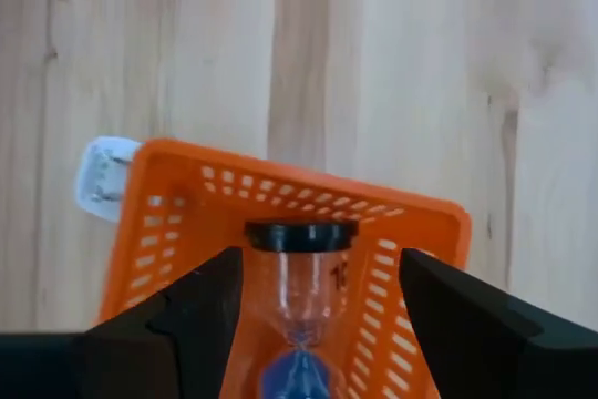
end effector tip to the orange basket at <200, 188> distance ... 6.2 cm.
